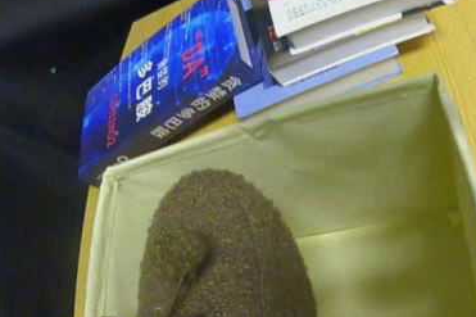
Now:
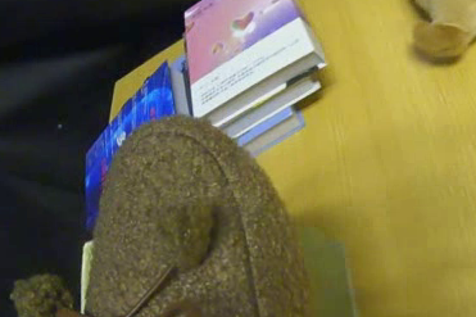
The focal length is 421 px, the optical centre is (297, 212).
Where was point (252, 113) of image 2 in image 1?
[351, 42]
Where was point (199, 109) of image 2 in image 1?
[283, 26]
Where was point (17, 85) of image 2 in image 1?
[17, 14]
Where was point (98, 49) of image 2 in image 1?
out of view
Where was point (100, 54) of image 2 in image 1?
out of view
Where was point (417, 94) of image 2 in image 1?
out of view
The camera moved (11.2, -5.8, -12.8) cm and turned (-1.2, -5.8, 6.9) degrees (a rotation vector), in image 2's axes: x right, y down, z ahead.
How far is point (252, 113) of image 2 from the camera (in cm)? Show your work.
In image 1: (351, 42)
Lens distortion: too large to triangulate
Depth ≈ 47.1 cm
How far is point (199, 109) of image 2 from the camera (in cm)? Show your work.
In image 1: (283, 26)
Lens distortion: too large to triangulate
Depth ≈ 45.9 cm
